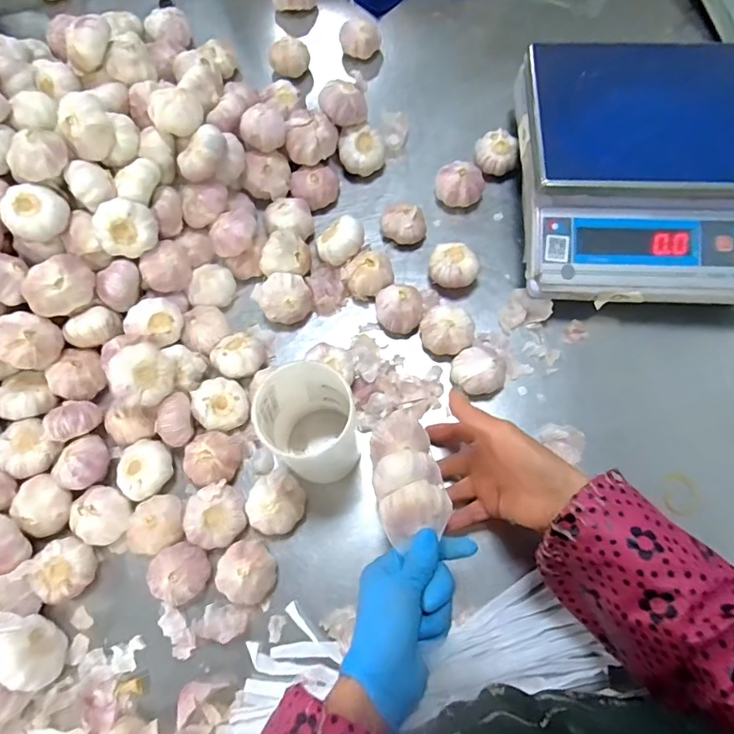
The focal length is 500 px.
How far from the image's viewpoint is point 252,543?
489 mm

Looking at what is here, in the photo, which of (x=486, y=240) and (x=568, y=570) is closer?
(x=568, y=570)

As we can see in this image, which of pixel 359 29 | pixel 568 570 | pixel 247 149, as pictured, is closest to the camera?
pixel 568 570

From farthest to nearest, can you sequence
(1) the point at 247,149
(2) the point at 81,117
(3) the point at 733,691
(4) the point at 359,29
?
1. (4) the point at 359,29
2. (1) the point at 247,149
3. (2) the point at 81,117
4. (3) the point at 733,691

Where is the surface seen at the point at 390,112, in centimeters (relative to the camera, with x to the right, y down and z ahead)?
(3.3, -35.5, 69.4)

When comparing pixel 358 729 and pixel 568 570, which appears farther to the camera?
pixel 568 570

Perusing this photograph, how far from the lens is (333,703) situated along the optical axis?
340mm

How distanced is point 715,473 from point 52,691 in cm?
85.8

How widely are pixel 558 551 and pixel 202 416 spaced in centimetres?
36.1

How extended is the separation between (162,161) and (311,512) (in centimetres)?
43.4

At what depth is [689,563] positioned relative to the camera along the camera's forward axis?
35.5 cm

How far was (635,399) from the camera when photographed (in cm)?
77.0

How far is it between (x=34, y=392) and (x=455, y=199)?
532 mm

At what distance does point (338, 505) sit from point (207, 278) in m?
0.298

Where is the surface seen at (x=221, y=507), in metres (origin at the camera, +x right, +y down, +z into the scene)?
(-0.144, 0.139, 0.493)

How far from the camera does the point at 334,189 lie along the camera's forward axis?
2.117 feet

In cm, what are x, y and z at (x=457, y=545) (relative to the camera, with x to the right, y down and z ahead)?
(7.3, 14.5, 40.5)

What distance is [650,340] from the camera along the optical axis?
2.314ft

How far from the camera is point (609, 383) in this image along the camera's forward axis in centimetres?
78.0

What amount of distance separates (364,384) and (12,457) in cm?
37.1

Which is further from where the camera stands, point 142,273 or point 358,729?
point 142,273

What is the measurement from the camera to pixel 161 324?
0.539 meters

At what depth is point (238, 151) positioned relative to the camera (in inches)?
23.55
